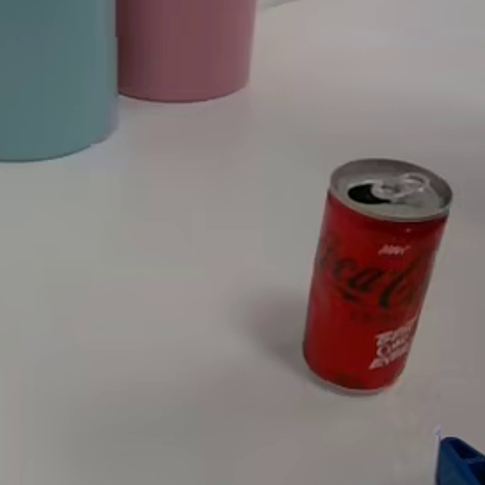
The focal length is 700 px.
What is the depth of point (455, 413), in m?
0.332
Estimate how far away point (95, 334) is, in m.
0.375
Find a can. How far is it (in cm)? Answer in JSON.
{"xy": [379, 242], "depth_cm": 28.9}
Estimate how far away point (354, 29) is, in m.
0.813
